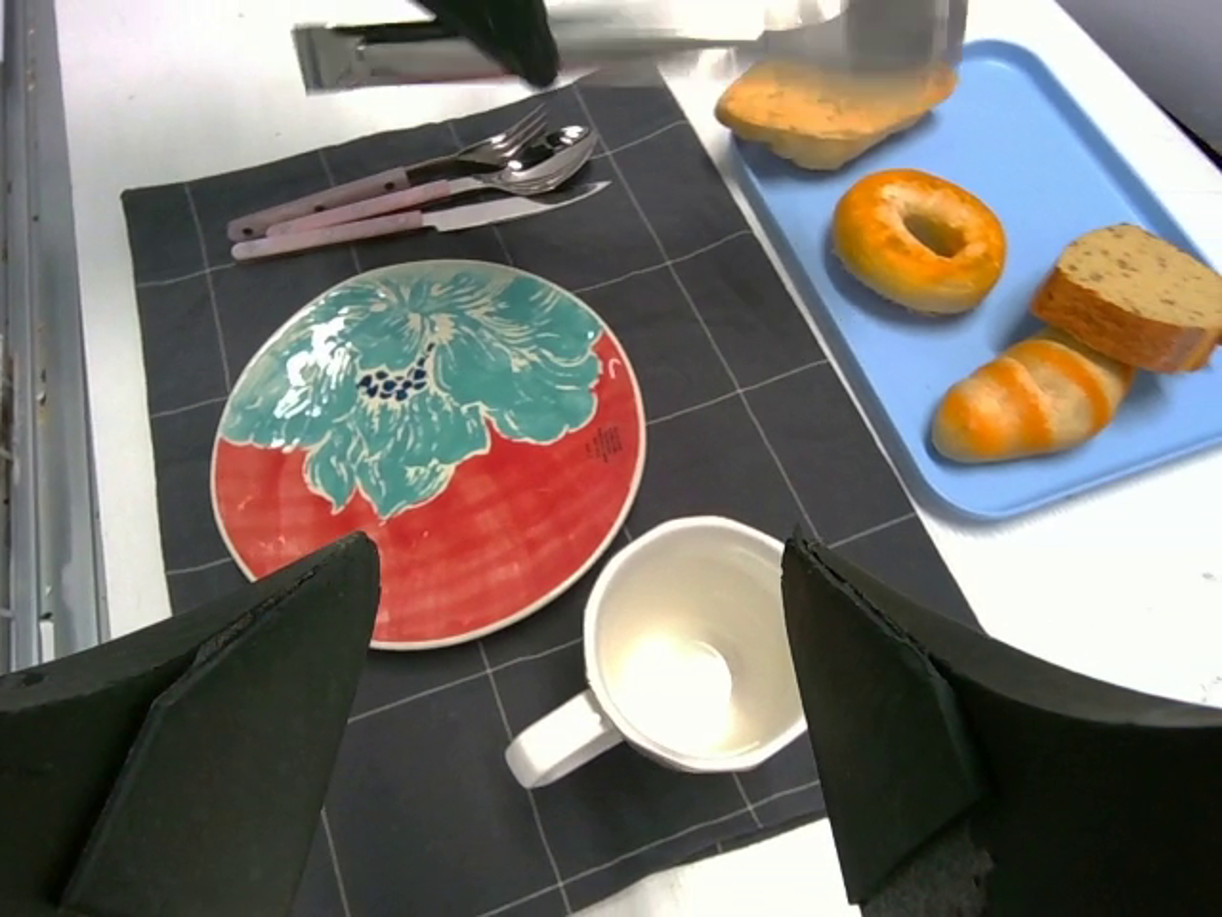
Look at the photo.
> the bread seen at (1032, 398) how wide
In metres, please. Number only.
0.060
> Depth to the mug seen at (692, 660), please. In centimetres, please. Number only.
33.3
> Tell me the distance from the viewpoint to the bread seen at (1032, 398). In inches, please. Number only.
14.5
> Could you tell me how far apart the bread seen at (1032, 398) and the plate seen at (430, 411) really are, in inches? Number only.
12.1
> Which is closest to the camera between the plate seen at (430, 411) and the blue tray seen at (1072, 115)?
plate
